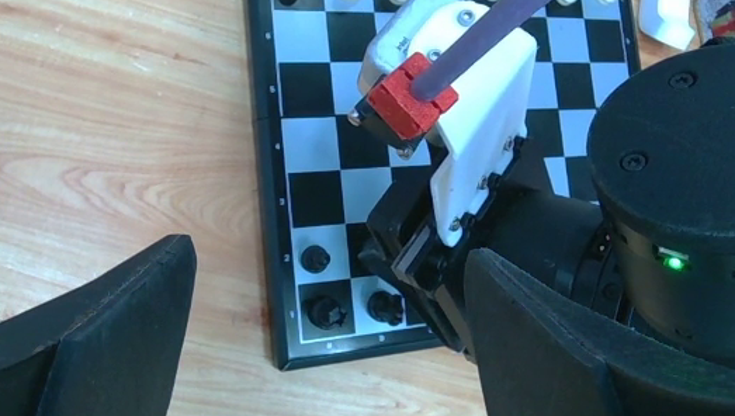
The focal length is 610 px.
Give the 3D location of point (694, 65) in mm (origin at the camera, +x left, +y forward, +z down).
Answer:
(-81, 153, -35)

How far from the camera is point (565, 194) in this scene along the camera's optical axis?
0.41m

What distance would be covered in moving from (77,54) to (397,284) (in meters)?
0.21

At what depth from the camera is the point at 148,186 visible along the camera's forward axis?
0.33 meters

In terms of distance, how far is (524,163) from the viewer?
9.58 inches

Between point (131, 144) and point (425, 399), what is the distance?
0.762 feet

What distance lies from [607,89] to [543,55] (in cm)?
5.6

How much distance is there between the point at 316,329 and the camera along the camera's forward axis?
343mm

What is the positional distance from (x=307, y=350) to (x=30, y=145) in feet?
0.61

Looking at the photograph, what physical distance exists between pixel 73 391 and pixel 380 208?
0.16 m

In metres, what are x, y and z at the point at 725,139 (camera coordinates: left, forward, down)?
(-0.080, 0.139, -0.015)

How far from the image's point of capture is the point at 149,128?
333mm

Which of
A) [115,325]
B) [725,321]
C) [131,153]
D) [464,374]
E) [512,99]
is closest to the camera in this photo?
[115,325]

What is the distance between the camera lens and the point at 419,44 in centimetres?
18.9

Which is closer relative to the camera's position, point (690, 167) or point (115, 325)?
point (115, 325)

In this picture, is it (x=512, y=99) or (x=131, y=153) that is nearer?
(x=512, y=99)

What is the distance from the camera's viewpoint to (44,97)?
314 millimetres

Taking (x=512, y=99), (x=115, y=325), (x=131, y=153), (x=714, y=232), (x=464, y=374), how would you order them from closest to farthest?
(x=115, y=325) < (x=714, y=232) < (x=512, y=99) < (x=131, y=153) < (x=464, y=374)

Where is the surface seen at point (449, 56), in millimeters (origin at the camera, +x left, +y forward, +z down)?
(-22, 168, -42)

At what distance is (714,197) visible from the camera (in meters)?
0.13

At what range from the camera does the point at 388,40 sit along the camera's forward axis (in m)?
0.19

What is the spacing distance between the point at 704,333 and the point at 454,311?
0.09 meters

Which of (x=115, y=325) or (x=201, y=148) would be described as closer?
(x=115, y=325)
